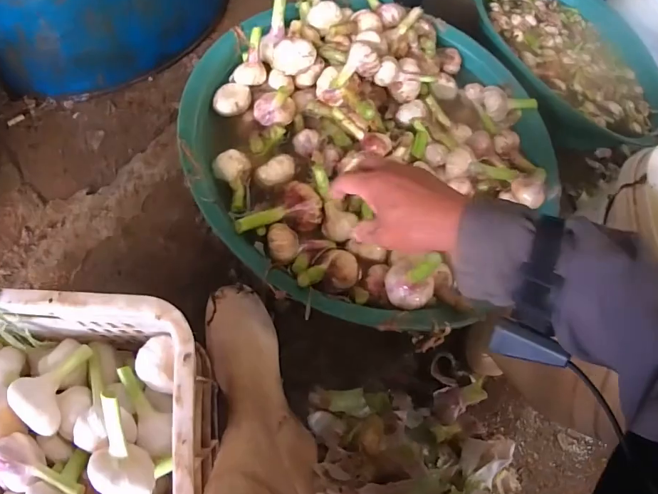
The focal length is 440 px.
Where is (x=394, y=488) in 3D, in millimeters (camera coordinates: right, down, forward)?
(71, 261, 417)

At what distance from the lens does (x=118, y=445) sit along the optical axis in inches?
11.94

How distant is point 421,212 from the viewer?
34.3 cm

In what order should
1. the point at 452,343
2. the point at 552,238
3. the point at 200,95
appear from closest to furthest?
the point at 552,238
the point at 200,95
the point at 452,343

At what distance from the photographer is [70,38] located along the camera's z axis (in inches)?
20.20

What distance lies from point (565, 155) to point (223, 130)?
683 millimetres

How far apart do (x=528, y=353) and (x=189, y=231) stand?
19.54 inches

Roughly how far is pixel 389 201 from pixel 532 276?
0.431 ft

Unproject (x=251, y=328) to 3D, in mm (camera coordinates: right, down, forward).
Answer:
(-92, 96, 505)

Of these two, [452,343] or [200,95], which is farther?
[452,343]

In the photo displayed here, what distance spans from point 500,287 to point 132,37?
2.187 ft

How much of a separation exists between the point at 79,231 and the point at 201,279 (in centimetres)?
21.0

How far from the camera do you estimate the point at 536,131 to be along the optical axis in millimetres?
608

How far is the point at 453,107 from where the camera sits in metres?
0.654

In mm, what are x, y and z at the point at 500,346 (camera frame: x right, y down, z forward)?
(134, 77, 318)

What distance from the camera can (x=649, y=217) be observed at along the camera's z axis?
0.414 meters

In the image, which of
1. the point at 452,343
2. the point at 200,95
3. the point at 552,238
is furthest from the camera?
the point at 452,343

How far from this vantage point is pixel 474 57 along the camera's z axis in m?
0.654

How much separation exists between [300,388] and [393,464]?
18.2 centimetres

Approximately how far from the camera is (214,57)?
55.4cm

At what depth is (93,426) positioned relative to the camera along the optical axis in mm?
322
